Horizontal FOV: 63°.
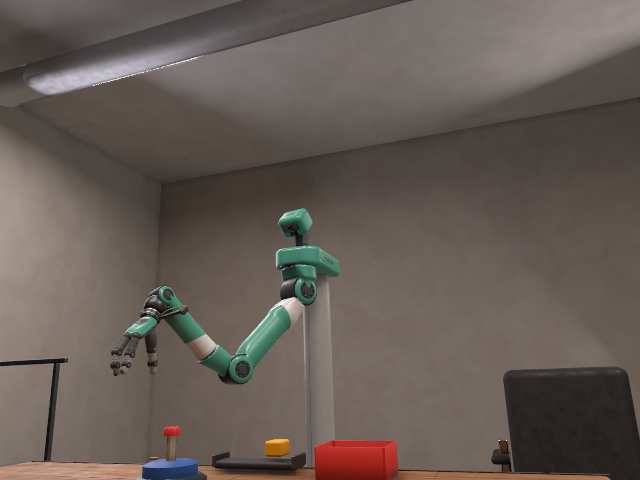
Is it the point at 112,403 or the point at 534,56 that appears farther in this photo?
the point at 112,403

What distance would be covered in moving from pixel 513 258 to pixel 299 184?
3.05 metres

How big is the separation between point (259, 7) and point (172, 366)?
525.2cm

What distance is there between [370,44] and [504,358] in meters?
3.75

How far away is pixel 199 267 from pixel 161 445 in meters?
2.51

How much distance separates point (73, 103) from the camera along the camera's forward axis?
590.9 centimetres

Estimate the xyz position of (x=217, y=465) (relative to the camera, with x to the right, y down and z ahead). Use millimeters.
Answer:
(-251, 553, 1278)

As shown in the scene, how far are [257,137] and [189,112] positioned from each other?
3.298ft

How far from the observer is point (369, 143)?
713.1 centimetres

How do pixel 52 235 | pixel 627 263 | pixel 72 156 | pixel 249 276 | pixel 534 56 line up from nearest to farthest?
pixel 534 56, pixel 627 263, pixel 52 235, pixel 72 156, pixel 249 276

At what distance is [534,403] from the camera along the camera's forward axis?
242.6 cm

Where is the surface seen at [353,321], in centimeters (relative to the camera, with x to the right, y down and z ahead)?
(43.0, 104.6, 668.4)

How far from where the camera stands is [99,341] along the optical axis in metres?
6.66

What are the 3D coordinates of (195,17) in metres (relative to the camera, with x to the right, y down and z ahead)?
(-0.991, -1.771, 4.145)

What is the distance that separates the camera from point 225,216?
7.74 meters

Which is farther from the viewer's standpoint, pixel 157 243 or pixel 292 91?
pixel 157 243

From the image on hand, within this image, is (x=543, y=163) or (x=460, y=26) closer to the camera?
(x=460, y=26)

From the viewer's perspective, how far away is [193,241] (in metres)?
7.83

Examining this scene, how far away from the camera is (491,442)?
19.058ft

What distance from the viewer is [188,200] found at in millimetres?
8043

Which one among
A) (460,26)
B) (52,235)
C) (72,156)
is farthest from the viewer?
(72,156)

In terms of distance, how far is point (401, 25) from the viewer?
4.78m

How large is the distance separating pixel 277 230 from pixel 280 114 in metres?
1.76
